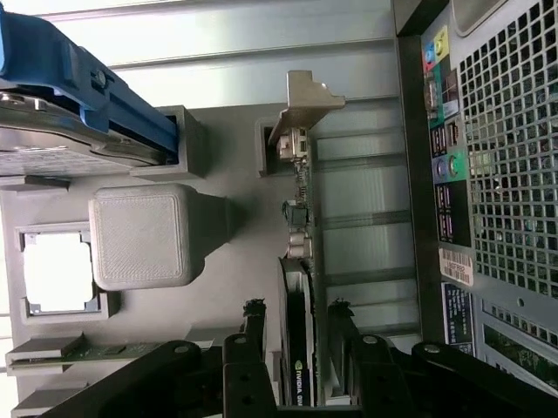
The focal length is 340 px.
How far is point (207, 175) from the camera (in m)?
0.230
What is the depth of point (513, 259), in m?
0.150
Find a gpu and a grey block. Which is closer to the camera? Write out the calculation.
Gpu: at (301, 252), depth ≈ 16.6 cm
Grey block: at (144, 235), depth ≈ 9.2 cm
Compare the depths: 9.2 < 16.6
Closer: grey block
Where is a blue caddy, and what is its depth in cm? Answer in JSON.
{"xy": [78, 87], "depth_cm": 9.4}
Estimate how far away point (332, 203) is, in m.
0.236
